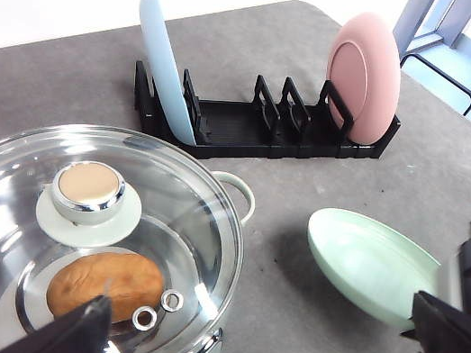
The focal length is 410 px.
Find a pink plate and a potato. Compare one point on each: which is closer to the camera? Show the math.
Pink plate: at (365, 61), depth ≈ 58.4 cm
Potato: at (128, 278), depth ≈ 35.2 cm
Comparison: 35.2 < 58.4
Closer to the camera: potato
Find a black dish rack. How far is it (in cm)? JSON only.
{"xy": [265, 129], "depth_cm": 67.2}
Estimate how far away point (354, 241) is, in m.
0.498
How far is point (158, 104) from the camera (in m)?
0.555
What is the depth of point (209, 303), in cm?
32.2
